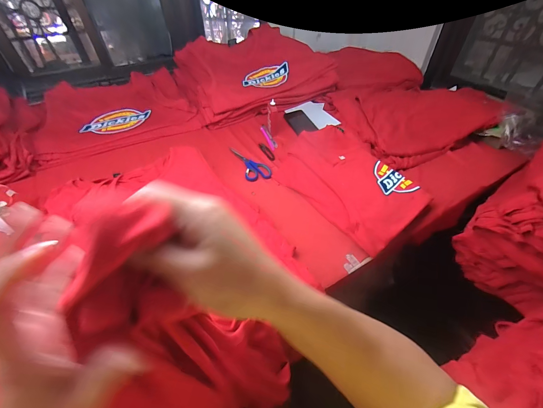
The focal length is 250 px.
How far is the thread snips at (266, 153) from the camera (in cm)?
83.6
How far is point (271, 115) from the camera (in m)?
0.85
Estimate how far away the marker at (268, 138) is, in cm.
88.8
